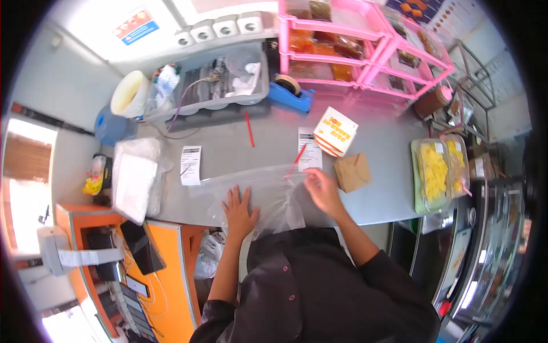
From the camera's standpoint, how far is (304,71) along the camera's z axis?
599 millimetres

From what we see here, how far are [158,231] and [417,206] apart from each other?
1051 mm

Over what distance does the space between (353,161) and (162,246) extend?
0.771 metres

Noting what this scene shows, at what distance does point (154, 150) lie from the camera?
60.3 centimetres

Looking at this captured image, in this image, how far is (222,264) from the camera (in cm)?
41.9

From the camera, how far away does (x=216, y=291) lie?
1.205 feet

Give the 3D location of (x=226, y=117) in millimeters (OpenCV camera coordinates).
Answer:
(-173, -234, 681)

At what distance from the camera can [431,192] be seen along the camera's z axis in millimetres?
507

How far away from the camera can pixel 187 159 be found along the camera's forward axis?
0.606 metres

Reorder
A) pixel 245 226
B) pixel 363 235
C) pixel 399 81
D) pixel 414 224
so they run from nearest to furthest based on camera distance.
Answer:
pixel 363 235, pixel 245 226, pixel 399 81, pixel 414 224

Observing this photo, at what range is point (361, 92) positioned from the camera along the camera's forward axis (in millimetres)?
638

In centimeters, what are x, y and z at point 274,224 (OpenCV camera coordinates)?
(2.0, 16.2, 55.9)

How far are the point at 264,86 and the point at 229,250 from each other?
504 millimetres

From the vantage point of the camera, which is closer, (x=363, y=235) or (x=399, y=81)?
(x=363, y=235)

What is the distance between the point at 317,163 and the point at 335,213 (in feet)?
0.703

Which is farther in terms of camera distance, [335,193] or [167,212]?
[167,212]

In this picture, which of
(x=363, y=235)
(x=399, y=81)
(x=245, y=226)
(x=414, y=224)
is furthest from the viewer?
(x=414, y=224)

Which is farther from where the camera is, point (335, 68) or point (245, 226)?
point (335, 68)

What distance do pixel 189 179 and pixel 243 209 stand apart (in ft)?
0.796

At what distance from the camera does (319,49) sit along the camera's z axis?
0.452 m

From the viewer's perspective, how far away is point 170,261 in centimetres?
56.1

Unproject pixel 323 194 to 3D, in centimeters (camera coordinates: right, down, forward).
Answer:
(13.3, 4.8, 41.3)

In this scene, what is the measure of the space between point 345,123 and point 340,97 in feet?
0.834
